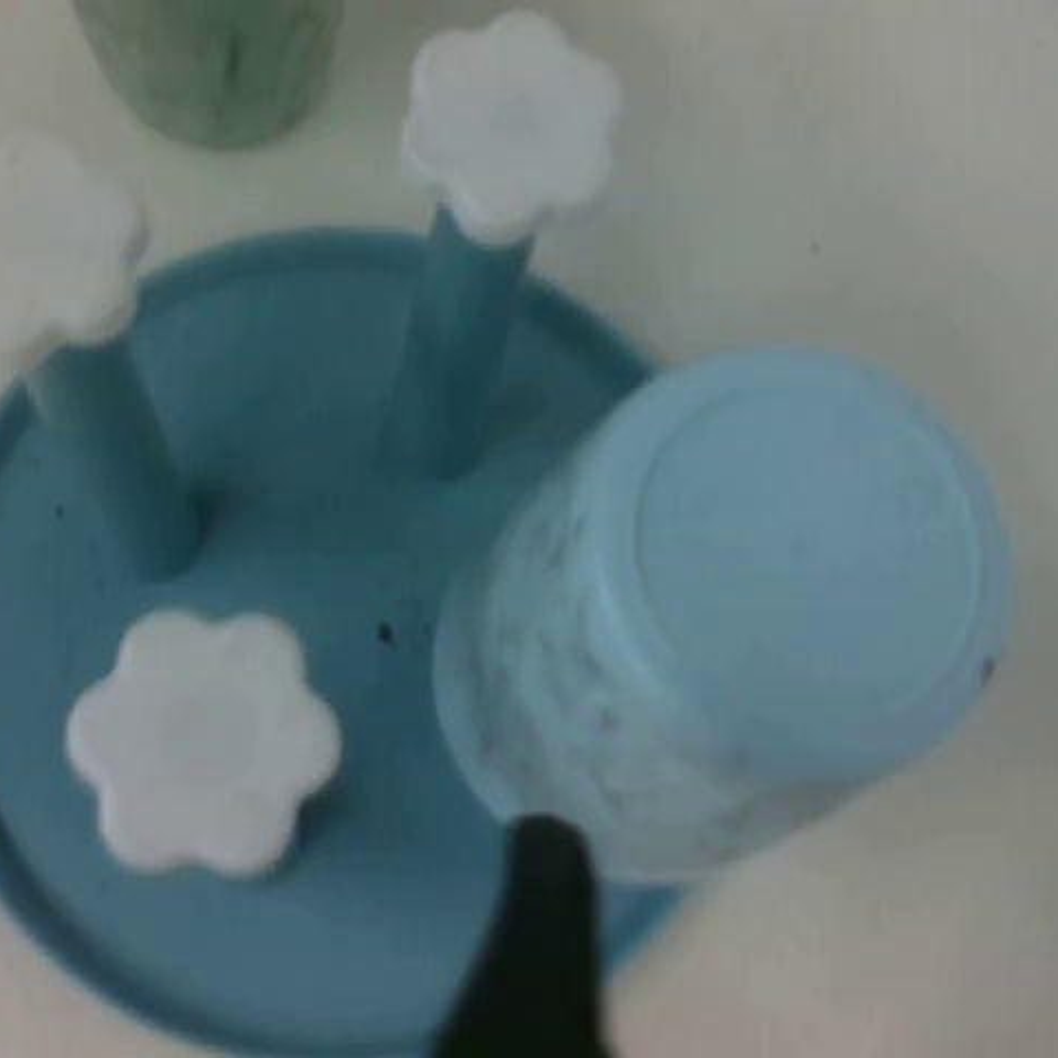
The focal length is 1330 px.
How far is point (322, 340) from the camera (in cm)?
33.7
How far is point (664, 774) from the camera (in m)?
0.192
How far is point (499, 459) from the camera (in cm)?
33.2
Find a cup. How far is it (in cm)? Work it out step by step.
Pixel: (732, 620)
Opposite edges: (566, 463), (874, 779)
Apparent size = sqrt((874 - 566)**2 + (779 - 463)**2) = 441 px
Real size ~ 6.1 cm
Depth = focal length * real size / apparent size = 1330 * 6.1 / 441 = 18.4 cm
